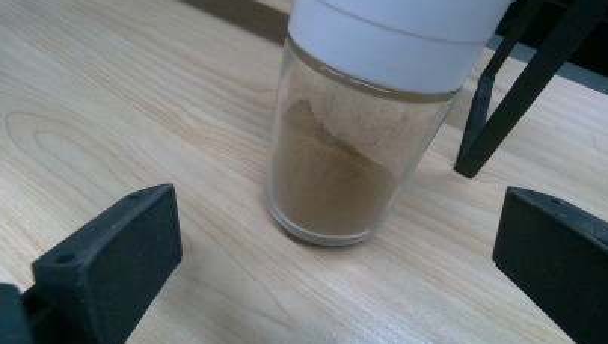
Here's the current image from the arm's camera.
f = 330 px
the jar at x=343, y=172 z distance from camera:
7.2cm
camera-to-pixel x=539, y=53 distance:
10.1cm
